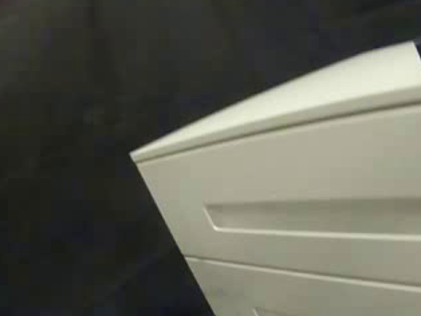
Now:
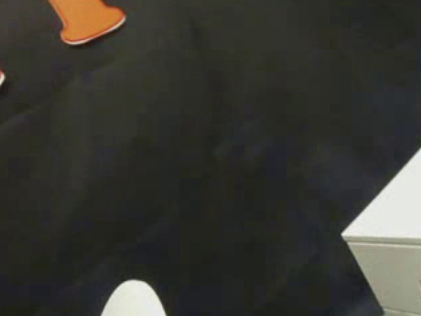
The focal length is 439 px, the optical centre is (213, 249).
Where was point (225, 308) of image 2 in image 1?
[70, 285]
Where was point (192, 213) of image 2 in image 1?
[45, 176]
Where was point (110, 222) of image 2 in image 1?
out of view
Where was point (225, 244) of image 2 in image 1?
[77, 214]
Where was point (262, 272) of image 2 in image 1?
[115, 251]
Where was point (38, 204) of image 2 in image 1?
out of view
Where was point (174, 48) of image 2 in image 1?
[66, 12]
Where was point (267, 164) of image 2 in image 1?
[137, 136]
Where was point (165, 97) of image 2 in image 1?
[42, 56]
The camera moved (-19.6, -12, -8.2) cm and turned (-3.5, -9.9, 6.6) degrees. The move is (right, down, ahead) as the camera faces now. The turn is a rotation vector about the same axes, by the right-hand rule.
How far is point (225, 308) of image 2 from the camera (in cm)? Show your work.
In image 1: (70, 285)
Lens distortion: too large to triangulate
Depth ≈ 120.3 cm
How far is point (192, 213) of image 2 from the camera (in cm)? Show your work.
In image 1: (45, 176)
Lens distortion: too large to triangulate
Depth ≈ 110.3 cm
